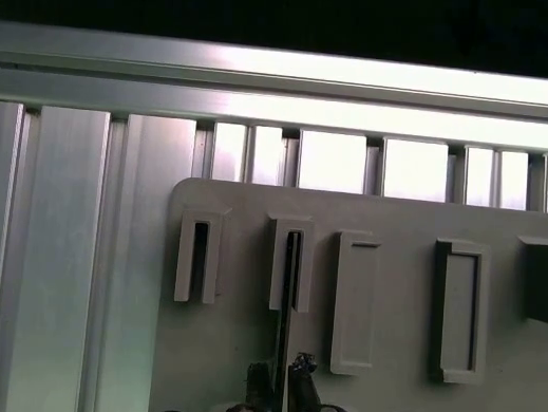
Operator: please estimate depth for the grey holder @ (229, 347)
Reply in plain English.
Robot: It's about 7.1in away.
Operator: what depth is the spot at pixel (80, 202) at
Reply in plain English.
Robot: Looks like 7.1in.
Operator: How far is the grey holder @ (229, 347) located from the spot at pixel (210, 324)? Reply in plain English.
Robot: About 0.5in, straight-line.
